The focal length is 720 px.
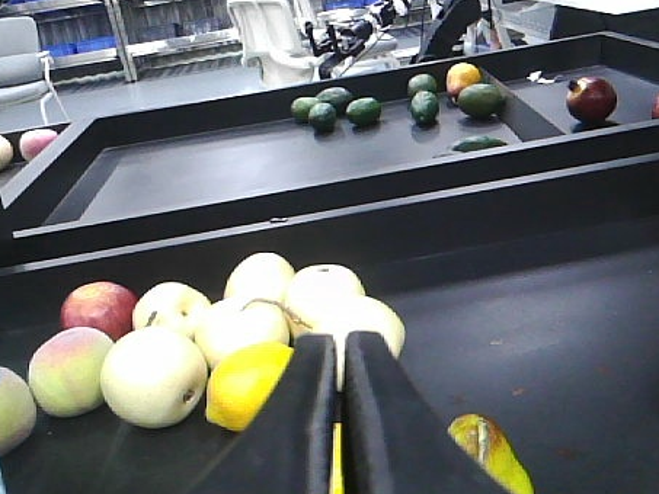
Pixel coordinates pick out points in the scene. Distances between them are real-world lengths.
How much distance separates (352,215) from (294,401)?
0.74 meters

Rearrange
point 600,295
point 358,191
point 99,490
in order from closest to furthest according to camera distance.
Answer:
point 99,490, point 600,295, point 358,191

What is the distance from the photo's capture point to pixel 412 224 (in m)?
0.84

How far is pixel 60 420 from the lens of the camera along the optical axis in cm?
66.5

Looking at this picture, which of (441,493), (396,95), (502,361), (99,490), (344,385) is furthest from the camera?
(396,95)

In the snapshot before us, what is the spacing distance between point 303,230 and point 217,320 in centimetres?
21.1

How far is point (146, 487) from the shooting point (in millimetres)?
565

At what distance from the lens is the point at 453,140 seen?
126.5cm

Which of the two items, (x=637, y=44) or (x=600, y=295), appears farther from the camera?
(x=637, y=44)

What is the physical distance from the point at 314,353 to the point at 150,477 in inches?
20.15

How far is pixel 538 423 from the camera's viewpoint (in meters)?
0.56

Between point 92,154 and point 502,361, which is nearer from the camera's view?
point 502,361

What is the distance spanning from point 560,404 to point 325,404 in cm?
52.2

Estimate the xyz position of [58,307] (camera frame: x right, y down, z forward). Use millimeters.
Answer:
(-315, 70, 849)

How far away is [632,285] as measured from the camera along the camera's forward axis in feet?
2.38

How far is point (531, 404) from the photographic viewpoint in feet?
1.90

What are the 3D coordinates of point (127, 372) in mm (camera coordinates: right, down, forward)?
(-166, 103, 602)

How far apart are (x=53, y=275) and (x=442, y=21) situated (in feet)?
6.51

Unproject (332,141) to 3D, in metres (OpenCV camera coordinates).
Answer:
(0.005, -0.204, 1.380)

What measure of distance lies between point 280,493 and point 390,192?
879 mm

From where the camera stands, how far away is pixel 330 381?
100 millimetres

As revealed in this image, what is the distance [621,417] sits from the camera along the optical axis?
549 millimetres

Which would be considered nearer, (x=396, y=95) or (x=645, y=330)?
(x=645, y=330)
